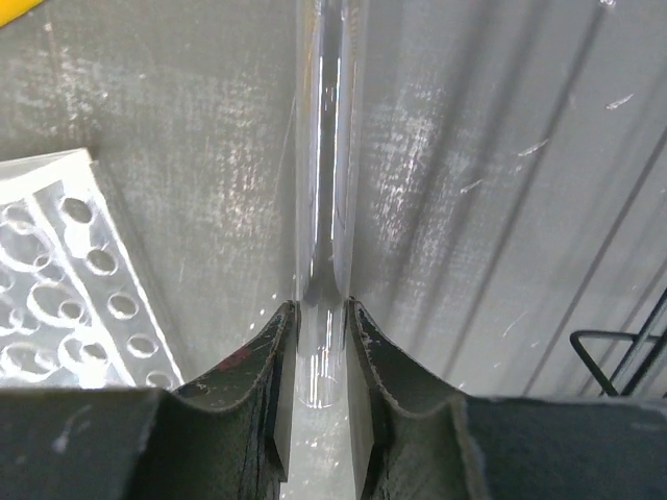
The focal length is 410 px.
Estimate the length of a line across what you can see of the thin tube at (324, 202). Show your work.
True span ≈ 1.9 cm
Edges: (296, 202), (355, 204)
Span in the image = sqrt((355 - 296)^2 + (204 - 202)^2) = 59 px
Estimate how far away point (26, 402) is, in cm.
3.3
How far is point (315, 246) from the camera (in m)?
0.141
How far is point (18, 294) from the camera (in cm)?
14.5
